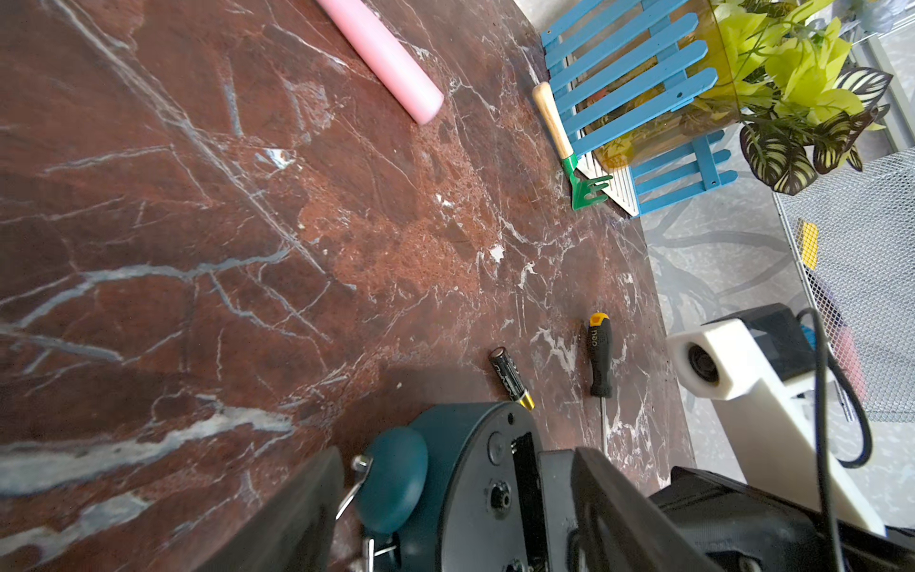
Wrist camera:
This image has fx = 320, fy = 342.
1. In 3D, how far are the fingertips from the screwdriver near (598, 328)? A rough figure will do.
30cm
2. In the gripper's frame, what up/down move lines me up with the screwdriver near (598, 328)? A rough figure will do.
down: 11cm
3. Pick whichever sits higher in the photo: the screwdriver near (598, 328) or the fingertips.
the screwdriver near (598, 328)
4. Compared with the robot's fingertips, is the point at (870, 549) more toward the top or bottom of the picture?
bottom
